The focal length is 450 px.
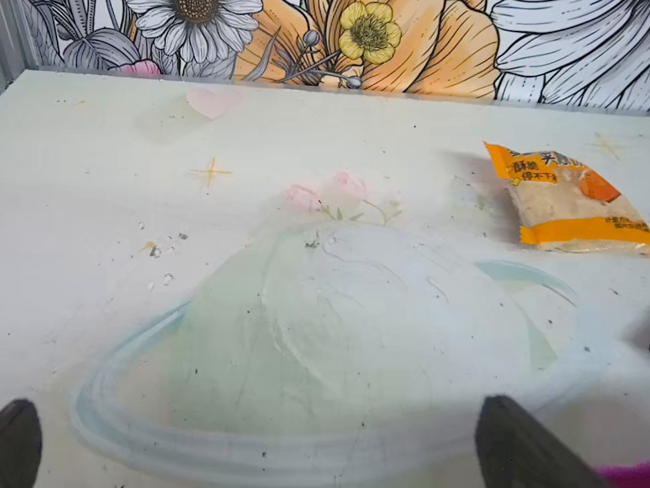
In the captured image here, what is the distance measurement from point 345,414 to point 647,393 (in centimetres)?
15.1

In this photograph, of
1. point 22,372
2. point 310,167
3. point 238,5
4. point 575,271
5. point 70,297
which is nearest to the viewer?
point 22,372

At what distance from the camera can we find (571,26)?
0.42 m

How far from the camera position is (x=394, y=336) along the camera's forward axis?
0.26 m

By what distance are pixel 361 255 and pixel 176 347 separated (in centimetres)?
12.2

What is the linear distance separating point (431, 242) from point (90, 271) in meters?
0.21

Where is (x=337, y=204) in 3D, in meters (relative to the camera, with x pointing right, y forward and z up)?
(0.007, 0.317, 0.027)

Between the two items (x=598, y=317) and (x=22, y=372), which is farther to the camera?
(x=598, y=317)

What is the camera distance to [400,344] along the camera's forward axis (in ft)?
0.83

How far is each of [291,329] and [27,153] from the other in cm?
23.6

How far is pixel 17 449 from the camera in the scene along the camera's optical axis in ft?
0.28

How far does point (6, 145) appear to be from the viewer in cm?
30.9

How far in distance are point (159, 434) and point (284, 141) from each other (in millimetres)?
221

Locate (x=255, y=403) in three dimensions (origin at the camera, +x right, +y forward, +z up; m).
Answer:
(-0.034, 0.221, -0.068)

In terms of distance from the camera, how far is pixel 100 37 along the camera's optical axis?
408 millimetres

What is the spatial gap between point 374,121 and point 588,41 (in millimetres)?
220

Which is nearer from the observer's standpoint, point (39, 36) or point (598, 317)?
point (598, 317)

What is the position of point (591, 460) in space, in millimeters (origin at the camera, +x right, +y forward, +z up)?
(113, 232, -85)

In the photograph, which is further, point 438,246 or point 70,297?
point 438,246

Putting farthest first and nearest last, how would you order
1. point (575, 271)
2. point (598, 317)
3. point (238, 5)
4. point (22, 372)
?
1. point (238, 5)
2. point (575, 271)
3. point (598, 317)
4. point (22, 372)

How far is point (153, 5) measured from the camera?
389 millimetres

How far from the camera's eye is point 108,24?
1.308 ft

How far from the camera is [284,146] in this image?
0.35m
